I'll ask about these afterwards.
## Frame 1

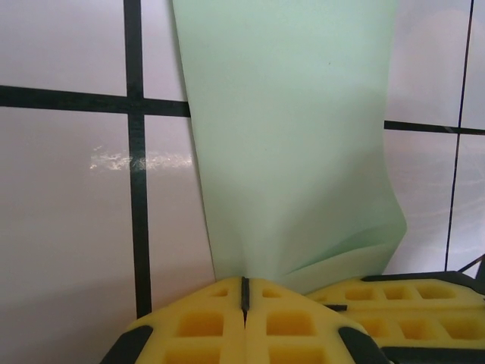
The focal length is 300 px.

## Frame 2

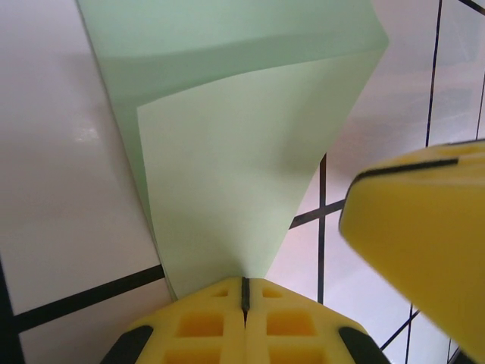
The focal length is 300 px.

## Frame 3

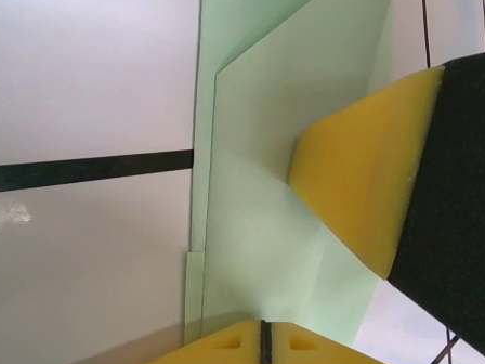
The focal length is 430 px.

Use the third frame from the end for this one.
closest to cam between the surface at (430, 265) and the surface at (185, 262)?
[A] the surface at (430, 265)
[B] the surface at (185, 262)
B
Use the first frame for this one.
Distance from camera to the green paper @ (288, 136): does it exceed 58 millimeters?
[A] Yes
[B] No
A
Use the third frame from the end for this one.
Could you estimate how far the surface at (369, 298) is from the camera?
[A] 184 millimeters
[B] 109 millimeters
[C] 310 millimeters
B
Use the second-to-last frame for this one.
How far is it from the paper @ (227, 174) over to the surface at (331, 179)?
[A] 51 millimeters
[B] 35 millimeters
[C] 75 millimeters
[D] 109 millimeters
A
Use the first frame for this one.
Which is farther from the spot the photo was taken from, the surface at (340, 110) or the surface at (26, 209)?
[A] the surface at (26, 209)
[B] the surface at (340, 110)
B
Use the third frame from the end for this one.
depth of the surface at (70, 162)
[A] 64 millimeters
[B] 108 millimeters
A
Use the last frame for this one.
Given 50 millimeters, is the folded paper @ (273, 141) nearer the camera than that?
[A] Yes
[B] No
B
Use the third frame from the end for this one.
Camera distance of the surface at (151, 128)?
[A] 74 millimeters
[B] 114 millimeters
A
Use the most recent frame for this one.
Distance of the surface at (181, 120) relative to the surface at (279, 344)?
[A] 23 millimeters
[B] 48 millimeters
B
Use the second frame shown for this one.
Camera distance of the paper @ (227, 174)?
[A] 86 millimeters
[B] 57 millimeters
A
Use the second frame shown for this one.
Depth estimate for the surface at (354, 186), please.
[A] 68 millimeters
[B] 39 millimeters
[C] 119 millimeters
A
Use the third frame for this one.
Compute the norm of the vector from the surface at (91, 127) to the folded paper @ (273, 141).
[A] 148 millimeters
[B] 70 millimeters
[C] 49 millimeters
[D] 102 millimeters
C
